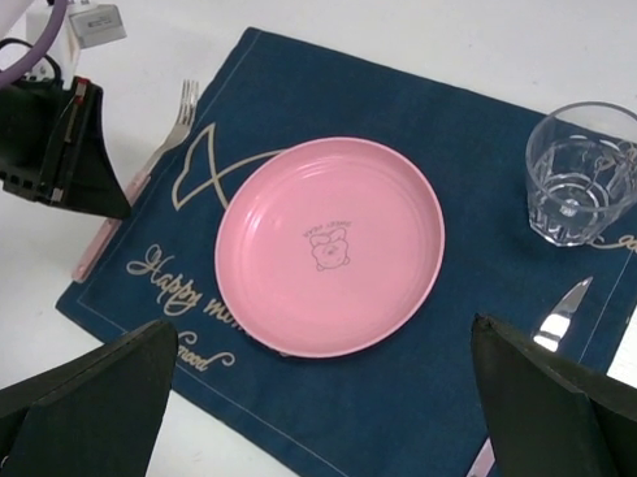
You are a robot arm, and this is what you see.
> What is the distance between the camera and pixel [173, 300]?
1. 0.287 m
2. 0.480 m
2
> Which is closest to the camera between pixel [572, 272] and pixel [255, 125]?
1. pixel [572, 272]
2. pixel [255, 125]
1
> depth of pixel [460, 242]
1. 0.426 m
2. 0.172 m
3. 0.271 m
1
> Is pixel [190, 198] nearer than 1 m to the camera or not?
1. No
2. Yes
2
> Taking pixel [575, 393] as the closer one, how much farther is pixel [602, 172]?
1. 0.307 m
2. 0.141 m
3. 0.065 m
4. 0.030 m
1
